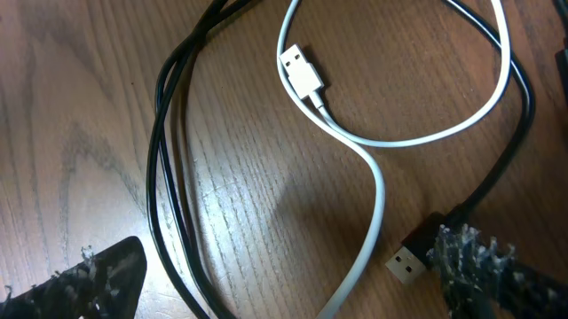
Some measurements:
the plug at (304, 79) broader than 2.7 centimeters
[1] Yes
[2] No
2
